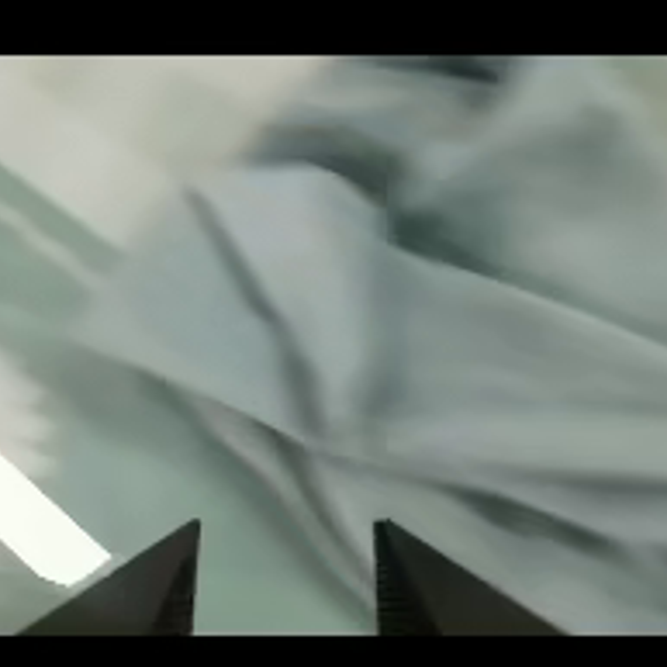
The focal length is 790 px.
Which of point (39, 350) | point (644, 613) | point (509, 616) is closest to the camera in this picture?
point (509, 616)

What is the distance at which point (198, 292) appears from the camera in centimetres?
31.3

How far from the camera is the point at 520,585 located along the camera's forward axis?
274 millimetres

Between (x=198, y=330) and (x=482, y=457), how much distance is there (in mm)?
120

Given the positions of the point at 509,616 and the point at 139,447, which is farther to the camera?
the point at 139,447

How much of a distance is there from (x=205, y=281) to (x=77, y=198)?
0.302 ft

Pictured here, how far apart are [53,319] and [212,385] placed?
101mm

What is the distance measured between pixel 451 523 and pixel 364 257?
102mm

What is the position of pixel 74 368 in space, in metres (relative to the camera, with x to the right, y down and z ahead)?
(-0.119, 0.016, 0.357)

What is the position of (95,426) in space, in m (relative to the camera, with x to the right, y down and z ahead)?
(-0.109, 0.042, 0.353)

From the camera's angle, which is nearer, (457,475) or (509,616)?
(509,616)

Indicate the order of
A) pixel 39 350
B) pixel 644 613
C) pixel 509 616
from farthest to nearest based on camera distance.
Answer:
pixel 39 350, pixel 644 613, pixel 509 616

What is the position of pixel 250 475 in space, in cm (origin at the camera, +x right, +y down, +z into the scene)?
(-3.4, 5.8, 32.0)

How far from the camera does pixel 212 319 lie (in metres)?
0.31

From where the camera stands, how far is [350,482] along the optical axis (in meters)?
0.30

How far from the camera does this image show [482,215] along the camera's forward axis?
0.29 metres

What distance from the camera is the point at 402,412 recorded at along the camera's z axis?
11.30 inches

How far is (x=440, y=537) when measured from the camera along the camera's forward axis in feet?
0.94

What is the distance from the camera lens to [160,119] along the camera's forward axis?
0.34 metres

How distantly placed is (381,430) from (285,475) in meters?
0.05

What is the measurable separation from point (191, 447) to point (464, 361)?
0.12 meters

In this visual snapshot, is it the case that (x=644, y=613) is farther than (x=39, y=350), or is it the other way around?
(x=39, y=350)

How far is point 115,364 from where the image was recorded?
349 mm
